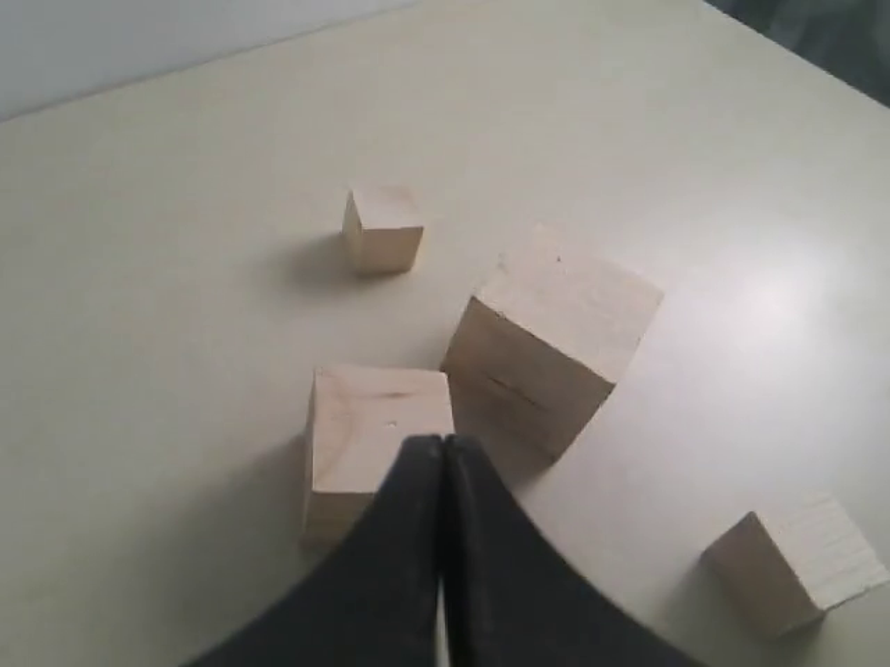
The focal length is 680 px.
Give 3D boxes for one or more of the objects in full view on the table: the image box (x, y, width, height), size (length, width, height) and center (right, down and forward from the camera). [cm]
- wooden block: [343, 186, 81, 89], [4.1, 3.4, 4.0], [-4.0, -6.1, 42.0] cm

